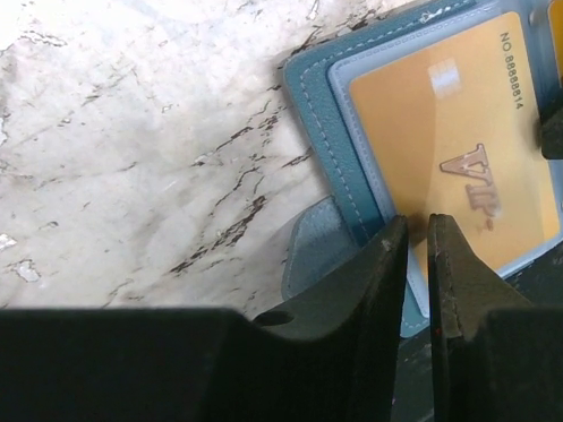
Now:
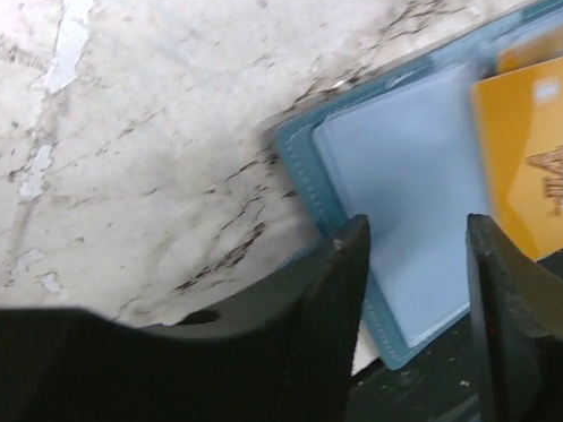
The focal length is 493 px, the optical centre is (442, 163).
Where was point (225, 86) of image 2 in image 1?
[206, 39]
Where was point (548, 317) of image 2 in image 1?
on the gripper
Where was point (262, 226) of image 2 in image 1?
[262, 200]
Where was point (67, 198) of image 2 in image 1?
[31, 178]
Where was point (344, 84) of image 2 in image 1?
[350, 31]
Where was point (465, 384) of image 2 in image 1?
hidden
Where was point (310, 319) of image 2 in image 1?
on the gripper
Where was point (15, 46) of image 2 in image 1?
out of view
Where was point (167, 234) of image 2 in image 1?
[153, 213]
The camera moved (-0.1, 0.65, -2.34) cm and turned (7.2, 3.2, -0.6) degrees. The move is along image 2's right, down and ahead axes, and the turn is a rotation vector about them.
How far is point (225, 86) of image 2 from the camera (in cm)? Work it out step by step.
In image 1: (206, 39)
Lens distortion: small
Corrected for the turn = (206, 39) rotated by (-7.2, -3.2, 0.6) degrees = (178, 98)
Disparity in x = 178 - 225 = -47 px
Pixels from centre = 178 - 442 = -264 px
Depth = (focal length · move right - pixels from centre · move ahead) / disparity = (493 · (-0.1) - (-264) · (-2.34)) / (-47) = (-49.3 - 617.76) / (-47) = -667.06 / (-47) = 14.2 cm
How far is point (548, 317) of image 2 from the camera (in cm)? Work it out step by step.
In image 1: it moves with the camera, so can't triangulate
Depth by eye ≈ 7.2 cm
